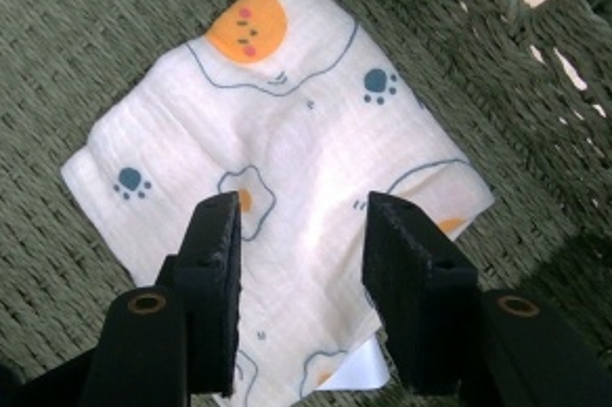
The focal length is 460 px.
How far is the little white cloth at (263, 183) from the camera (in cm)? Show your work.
Physical span: about 14.5 cm
Opposite edges: (162, 57), (378, 327)
Apparent span = sqrt((378 - 162)^2 + (327 - 57)^2) = 346 px
Distance from the camera = focal length * physical span / apparent span = 460 * 14.5 / 346 = 19.3 cm
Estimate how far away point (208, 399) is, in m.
0.21
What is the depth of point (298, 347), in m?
0.19
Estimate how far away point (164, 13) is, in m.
0.21
